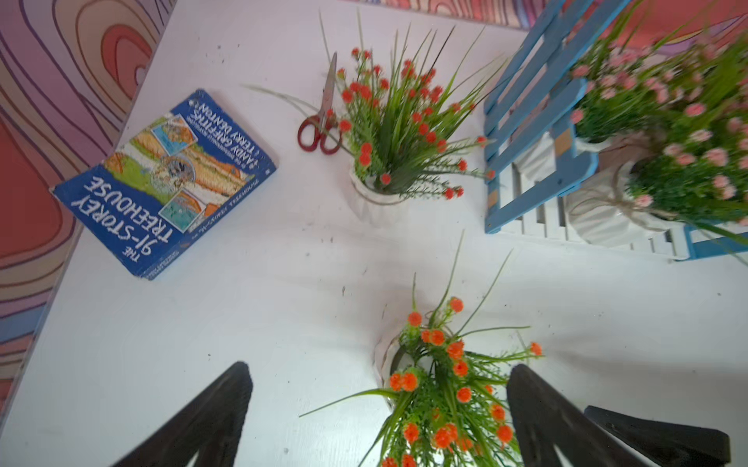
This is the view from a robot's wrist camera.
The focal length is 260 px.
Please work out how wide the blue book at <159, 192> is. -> around 13.6 centimetres
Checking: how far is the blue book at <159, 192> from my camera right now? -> around 31.3 centimetres
